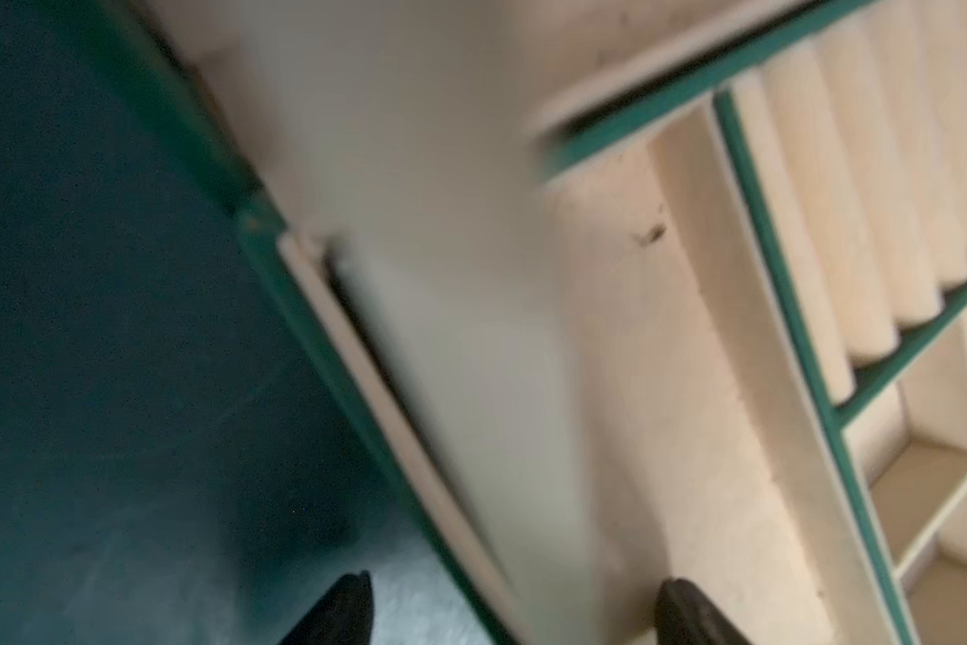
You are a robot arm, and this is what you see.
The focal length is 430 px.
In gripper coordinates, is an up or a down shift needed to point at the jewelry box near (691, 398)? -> up
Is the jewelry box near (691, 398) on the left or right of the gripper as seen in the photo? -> right
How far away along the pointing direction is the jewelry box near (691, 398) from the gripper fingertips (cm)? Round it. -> 2
